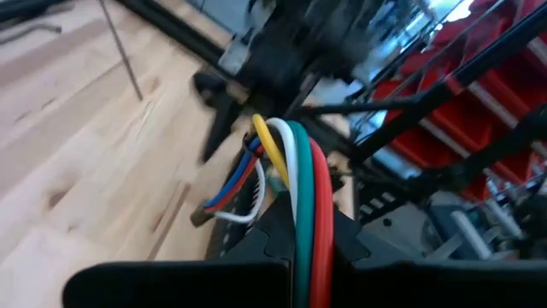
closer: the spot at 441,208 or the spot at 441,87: the spot at 441,87
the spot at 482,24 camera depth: 176.6 centimeters
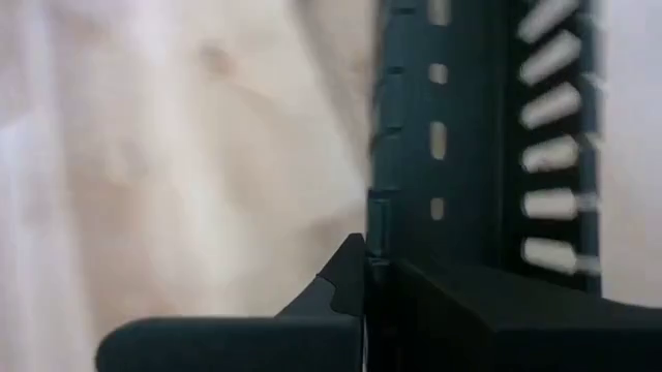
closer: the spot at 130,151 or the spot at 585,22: the spot at 585,22
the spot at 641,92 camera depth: 12.7 centimeters
